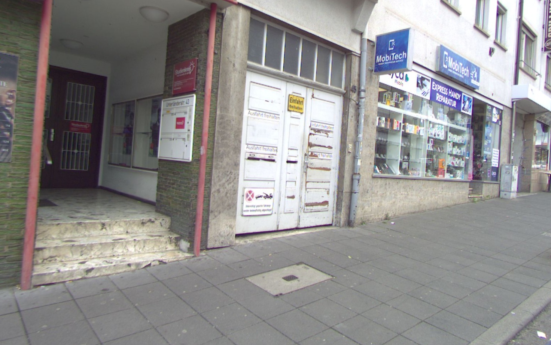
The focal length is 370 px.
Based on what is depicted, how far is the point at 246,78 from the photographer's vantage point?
501 cm

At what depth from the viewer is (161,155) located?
5.26 meters

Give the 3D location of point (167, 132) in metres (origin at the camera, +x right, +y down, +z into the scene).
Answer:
(-1.52, -0.55, 5.16)

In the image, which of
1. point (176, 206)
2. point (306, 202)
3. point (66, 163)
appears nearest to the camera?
point (176, 206)

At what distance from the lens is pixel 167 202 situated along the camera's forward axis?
517 centimetres

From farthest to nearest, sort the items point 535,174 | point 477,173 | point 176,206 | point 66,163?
point 535,174 > point 477,173 > point 66,163 > point 176,206

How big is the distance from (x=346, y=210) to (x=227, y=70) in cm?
333

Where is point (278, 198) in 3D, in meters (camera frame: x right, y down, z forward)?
(0.04, 0.38, 5.80)

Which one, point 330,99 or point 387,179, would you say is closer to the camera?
point 330,99

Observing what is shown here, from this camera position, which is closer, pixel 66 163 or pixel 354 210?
pixel 354 210

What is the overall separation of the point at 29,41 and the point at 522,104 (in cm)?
1513

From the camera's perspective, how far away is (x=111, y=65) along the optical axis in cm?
791

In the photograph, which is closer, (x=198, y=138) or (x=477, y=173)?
(x=198, y=138)

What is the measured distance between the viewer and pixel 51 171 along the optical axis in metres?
7.30

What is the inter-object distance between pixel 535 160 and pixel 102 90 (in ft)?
50.4

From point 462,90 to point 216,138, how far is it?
7864 millimetres

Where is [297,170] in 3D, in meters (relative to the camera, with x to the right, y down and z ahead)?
(0.35, -0.03, 6.05)

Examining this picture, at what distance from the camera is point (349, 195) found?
678 cm

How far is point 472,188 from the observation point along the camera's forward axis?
37.4 ft

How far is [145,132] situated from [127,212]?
6.30 ft

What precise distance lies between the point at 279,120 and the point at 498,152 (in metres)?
9.37

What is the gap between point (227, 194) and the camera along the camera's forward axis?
16.2ft

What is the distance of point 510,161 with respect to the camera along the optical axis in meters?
12.8
